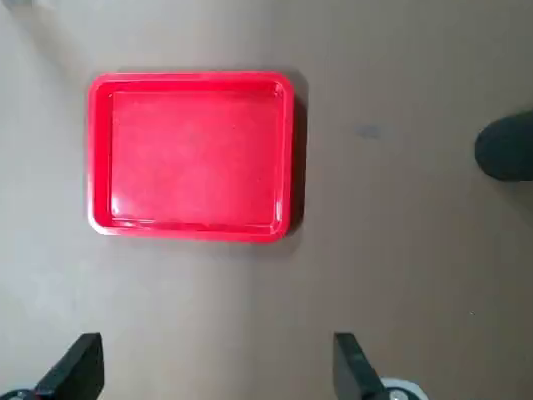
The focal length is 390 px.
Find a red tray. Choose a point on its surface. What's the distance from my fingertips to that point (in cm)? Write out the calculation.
Where the fingertips would meet: pixel (221, 336), depth ≈ 15.6 cm
Red tray: pixel (191, 147), depth ≈ 64.6 cm
Ahead = object depth − fingertip depth = 64.6 − 15.6 = 49.0 cm
Right of the fingertips ≈ -7.6 cm
Down from the fingertips ≈ -14.0 cm
Straight-line distance = √(ahead² + right² + down²) = √(49.0² + (-7.6)² + (-14.0)²) = 51.5 cm
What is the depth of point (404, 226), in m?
0.609
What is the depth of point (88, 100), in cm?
63.6
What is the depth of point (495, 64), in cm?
58.2
